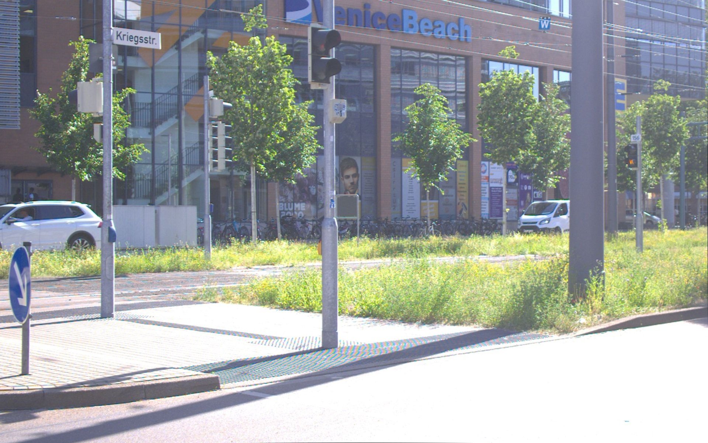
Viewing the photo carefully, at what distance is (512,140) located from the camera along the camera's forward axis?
4332 centimetres

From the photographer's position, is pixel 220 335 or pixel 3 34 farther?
pixel 3 34

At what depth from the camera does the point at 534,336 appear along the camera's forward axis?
1382 cm

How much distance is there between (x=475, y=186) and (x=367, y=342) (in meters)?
61.7

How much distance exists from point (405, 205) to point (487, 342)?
57.1m

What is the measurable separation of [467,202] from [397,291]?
58.7m

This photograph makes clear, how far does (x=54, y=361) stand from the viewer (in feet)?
34.8

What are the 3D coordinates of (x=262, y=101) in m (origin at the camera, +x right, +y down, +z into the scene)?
(-2.53, -3.26, 35.96)

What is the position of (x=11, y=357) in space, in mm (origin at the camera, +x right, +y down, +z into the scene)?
(-2890, 1187, 10752)

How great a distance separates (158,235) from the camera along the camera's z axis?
104ft

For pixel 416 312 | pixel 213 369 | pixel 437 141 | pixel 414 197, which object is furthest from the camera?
pixel 414 197

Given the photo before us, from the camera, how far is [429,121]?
191ft

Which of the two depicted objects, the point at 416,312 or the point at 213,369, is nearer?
the point at 213,369

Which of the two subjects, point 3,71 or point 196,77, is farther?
point 196,77

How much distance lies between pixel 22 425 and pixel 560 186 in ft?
194

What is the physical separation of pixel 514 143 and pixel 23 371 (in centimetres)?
3354

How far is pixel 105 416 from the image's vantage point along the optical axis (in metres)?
8.80

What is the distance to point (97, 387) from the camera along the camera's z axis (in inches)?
369

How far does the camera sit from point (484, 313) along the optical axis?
1509cm

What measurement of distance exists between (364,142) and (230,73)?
3376 centimetres

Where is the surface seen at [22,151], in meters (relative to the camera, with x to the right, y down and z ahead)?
(-14.74, -2.93, 56.56)

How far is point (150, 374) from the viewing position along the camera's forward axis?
10012mm

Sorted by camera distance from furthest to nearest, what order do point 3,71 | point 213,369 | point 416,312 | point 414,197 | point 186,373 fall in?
point 414,197, point 3,71, point 416,312, point 213,369, point 186,373
